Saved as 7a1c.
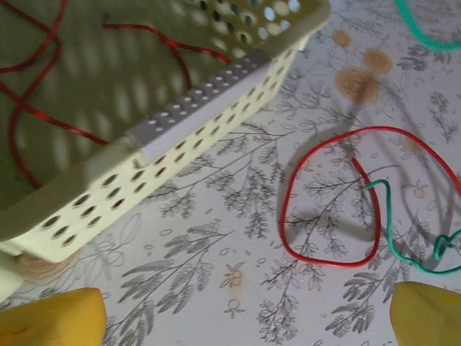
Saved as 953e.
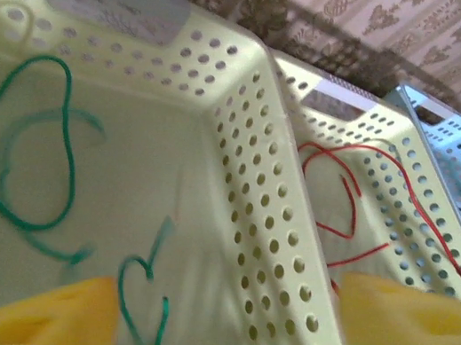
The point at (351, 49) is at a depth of 18.8 inches.
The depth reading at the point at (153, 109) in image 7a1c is 9.3 inches.
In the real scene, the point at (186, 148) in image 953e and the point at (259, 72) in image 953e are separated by 3.1 inches, point to point.
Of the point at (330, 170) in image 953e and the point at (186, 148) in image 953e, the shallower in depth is the point at (186, 148) in image 953e.
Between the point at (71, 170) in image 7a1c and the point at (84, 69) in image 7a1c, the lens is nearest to the point at (71, 170) in image 7a1c.
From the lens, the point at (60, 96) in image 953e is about 8.8 inches away.
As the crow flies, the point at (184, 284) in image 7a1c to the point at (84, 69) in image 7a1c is 6.6 inches.
